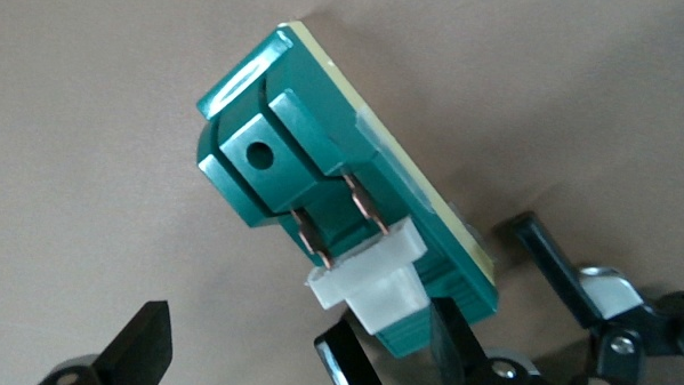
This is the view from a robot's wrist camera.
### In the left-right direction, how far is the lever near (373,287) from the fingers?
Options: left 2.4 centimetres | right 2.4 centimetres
right 2.4 centimetres

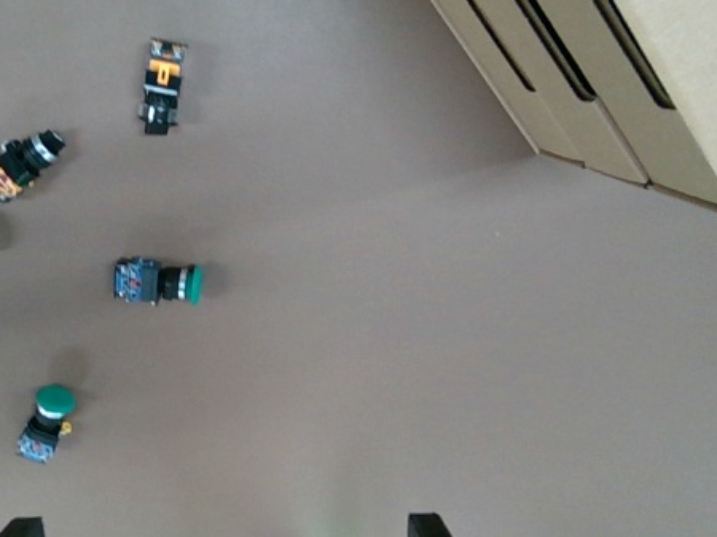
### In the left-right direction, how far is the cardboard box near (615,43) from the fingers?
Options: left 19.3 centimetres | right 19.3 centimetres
right 19.3 centimetres

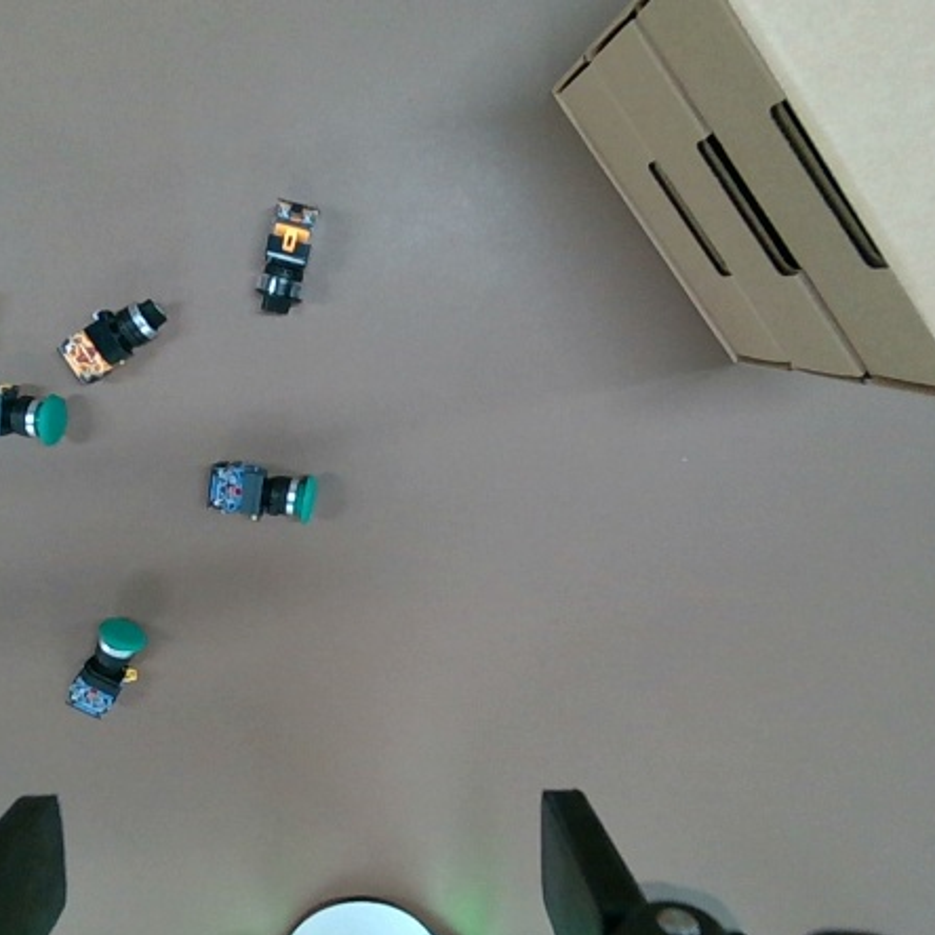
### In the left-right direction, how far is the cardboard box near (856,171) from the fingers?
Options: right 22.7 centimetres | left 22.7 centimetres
right 22.7 centimetres

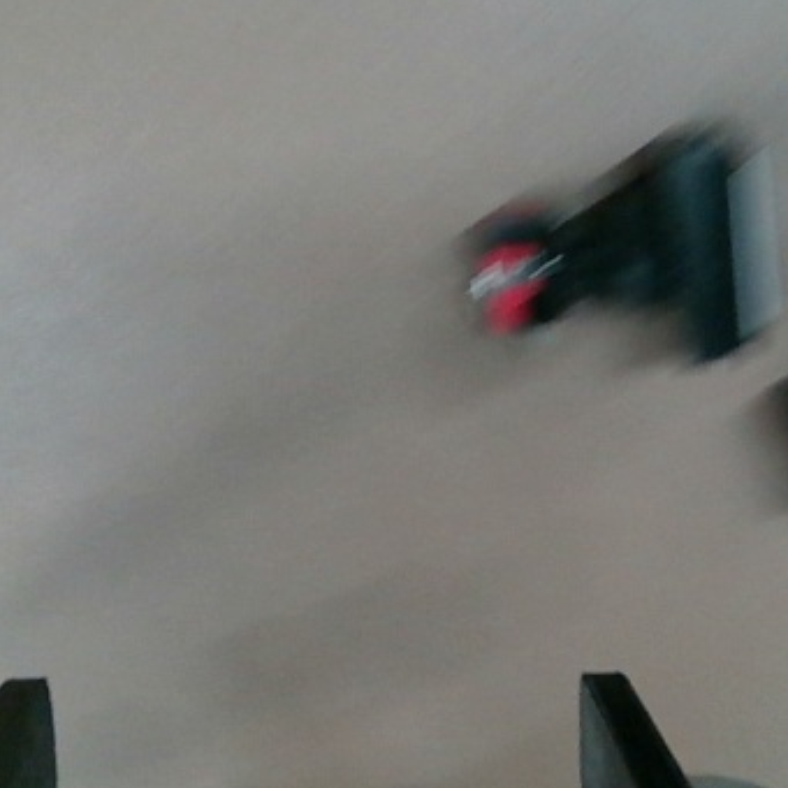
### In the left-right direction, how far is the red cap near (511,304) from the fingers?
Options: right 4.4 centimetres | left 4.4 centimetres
right 4.4 centimetres

